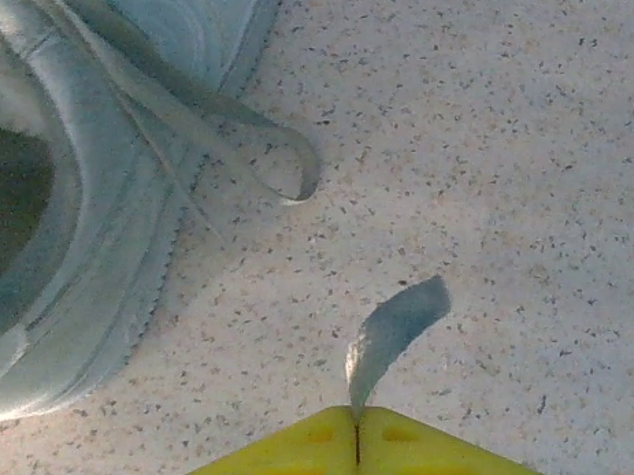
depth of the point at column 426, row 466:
3 in.
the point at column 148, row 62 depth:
6 in.
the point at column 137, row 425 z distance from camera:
8 in.
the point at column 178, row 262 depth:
9 in.
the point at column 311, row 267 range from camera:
9 in.
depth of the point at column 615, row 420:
9 in.
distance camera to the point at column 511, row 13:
10 in.
